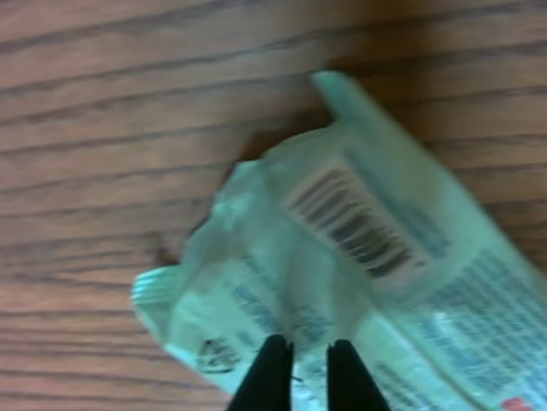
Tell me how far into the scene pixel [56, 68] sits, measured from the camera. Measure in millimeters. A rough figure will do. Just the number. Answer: 109
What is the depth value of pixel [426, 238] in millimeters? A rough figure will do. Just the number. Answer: 92
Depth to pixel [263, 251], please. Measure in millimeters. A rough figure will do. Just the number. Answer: 100
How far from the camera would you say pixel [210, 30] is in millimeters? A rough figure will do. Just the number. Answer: 100
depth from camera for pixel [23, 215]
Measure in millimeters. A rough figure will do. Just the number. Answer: 127
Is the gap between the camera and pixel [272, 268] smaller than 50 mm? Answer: no
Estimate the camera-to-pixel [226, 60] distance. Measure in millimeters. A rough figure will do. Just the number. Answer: 103
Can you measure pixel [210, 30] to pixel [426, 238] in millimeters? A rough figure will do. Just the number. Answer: 64
